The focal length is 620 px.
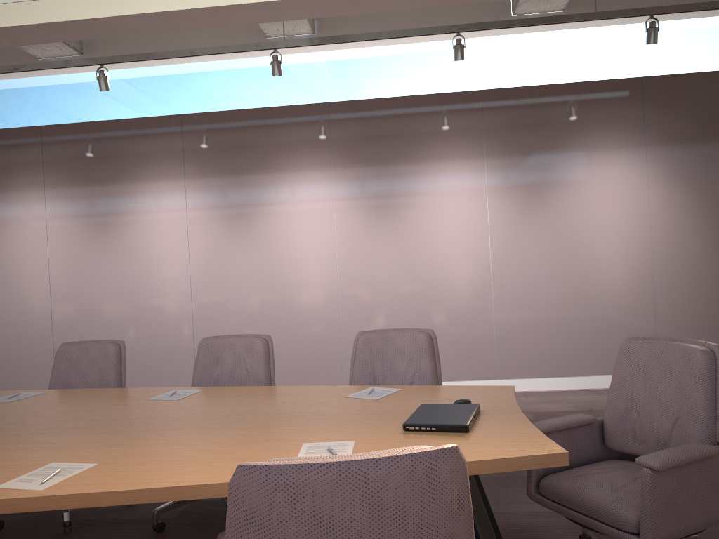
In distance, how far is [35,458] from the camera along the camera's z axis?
2050 mm

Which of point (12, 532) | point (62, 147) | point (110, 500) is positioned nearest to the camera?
point (110, 500)

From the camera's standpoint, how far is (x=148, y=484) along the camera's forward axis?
5.66 feet

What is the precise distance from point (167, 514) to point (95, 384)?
926mm

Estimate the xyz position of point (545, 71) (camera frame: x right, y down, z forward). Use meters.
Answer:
(1.95, -2.07, 6.51)

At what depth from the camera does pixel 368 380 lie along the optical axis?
352cm

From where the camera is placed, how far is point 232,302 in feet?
21.3

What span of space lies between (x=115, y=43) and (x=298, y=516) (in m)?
6.60

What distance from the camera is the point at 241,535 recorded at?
1238 millimetres

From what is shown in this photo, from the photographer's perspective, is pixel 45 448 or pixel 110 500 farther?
pixel 45 448

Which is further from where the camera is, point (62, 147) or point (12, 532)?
point (62, 147)

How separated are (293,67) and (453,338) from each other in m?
3.37

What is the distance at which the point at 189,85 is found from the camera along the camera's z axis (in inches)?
270

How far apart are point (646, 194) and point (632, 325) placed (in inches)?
51.3

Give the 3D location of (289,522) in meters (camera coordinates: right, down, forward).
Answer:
(-0.14, 0.49, 1.20)

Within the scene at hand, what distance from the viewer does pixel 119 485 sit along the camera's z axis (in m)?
1.73

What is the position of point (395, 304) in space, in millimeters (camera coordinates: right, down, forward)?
(368, 354, 6338)

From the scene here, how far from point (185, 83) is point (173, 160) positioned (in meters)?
0.97

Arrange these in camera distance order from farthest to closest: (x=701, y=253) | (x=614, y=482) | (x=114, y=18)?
(x=701, y=253) > (x=114, y=18) > (x=614, y=482)

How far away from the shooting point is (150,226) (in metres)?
6.57

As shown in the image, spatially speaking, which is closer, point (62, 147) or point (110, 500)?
point (110, 500)

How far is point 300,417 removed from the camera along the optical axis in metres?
2.41

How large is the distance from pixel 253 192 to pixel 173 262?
1134 mm
